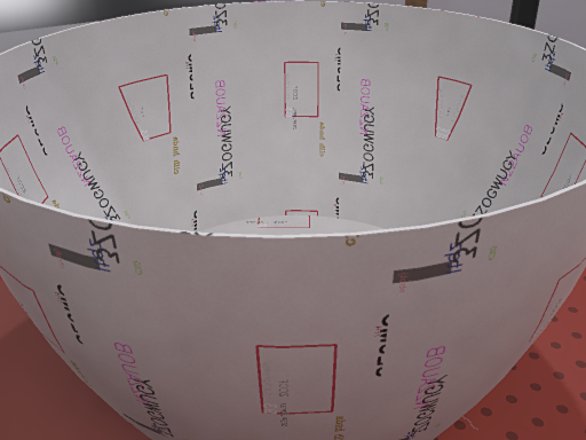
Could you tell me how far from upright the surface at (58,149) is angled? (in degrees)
12 degrees

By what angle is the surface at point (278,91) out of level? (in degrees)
78 degrees

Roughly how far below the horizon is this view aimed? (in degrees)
31 degrees

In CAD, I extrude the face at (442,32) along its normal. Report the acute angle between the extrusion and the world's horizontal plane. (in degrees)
2 degrees

